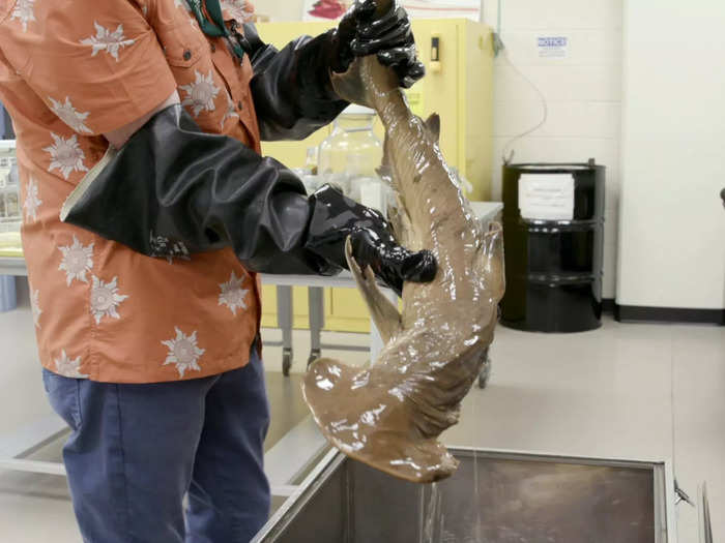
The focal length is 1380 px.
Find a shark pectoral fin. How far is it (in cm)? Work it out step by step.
Pixel: (374, 298)
Edges: (345, 242), (394, 334)
Size in pixels = sqrt((394 - 345)^2 + (334 - 242)^2) = 104 px
Physical size: about 16.8 cm
Depth = focal length * physical size / size in pixels = 1380 * 16.8 / 104 = 222.9 cm
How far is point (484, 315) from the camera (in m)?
2.222
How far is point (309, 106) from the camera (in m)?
2.745
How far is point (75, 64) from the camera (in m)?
2.350
